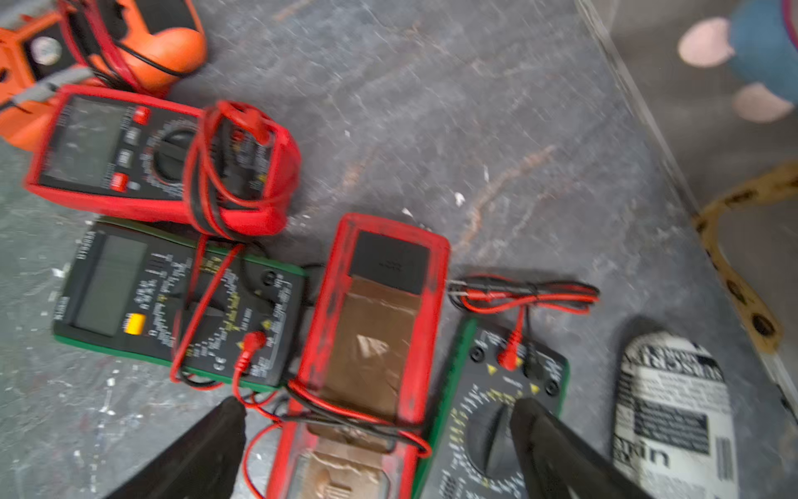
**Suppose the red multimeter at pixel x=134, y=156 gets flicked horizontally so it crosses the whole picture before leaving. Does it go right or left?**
right

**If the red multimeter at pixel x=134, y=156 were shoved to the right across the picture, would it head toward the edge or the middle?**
the middle

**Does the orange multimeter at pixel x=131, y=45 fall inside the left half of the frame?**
yes

